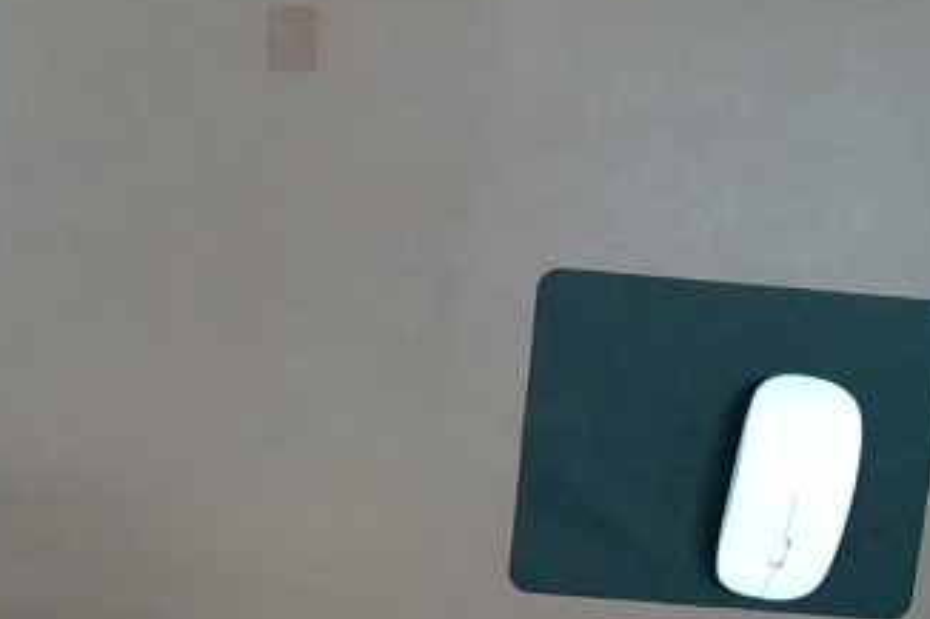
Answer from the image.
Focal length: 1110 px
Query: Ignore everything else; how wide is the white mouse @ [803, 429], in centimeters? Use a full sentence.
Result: For the white mouse @ [803, 429], the width is 5.9 cm.
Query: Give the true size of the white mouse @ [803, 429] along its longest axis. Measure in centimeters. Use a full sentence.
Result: The object referred to as the white mouse @ [803, 429] is roughly 11.3 cm long.
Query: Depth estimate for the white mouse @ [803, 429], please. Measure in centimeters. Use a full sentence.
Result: The estimated depth of the white mouse @ [803, 429] from the camera is 54.2 cm.
